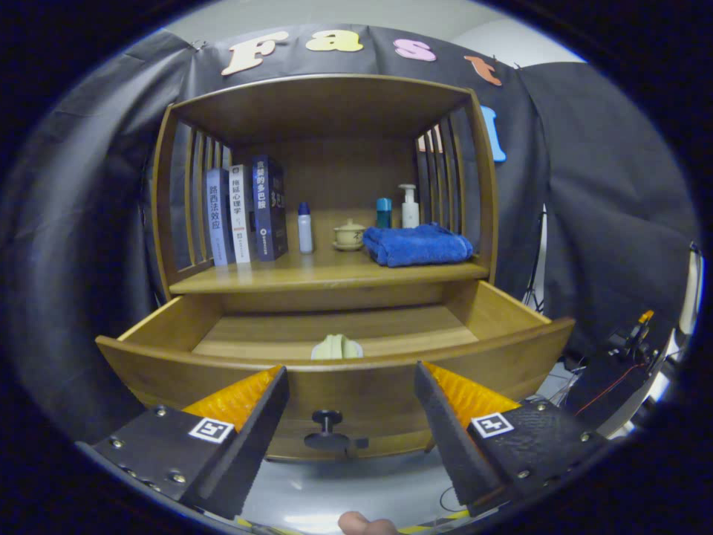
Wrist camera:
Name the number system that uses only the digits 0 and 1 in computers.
binary
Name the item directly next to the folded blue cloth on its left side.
a small lidded cup
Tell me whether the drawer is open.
Yes, the drawer is pulled open.
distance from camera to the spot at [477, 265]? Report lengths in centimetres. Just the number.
39.2
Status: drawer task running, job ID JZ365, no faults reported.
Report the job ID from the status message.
JZ365
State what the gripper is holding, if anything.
The gripper isn't holding anything; its jaws are open and empty.
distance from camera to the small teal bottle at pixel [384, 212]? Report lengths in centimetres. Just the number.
57.1
